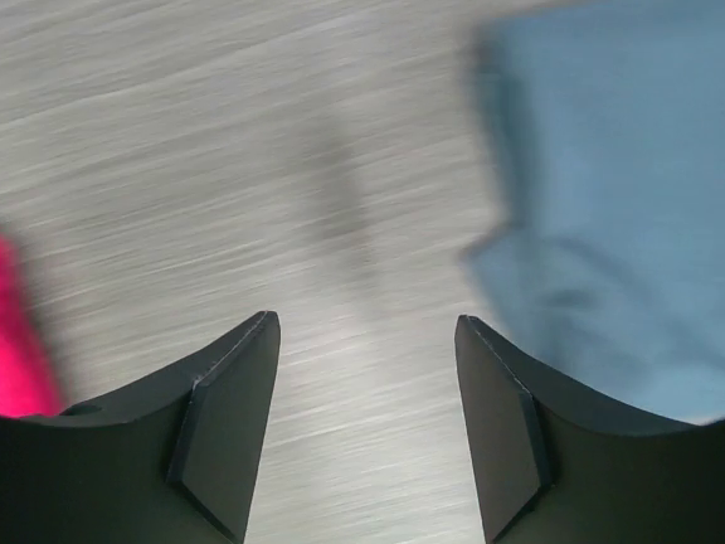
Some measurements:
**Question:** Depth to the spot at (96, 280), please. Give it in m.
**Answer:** 0.283 meters

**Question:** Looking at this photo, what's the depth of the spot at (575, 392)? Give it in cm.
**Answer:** 8.7 centimeters

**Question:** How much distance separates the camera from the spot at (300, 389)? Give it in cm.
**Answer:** 28.9 centimeters

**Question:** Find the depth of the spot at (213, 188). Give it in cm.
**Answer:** 27.1 centimeters

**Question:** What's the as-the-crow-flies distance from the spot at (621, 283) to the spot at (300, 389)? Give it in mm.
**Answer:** 183 millimeters

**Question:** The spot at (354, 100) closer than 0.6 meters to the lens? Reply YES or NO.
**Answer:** YES

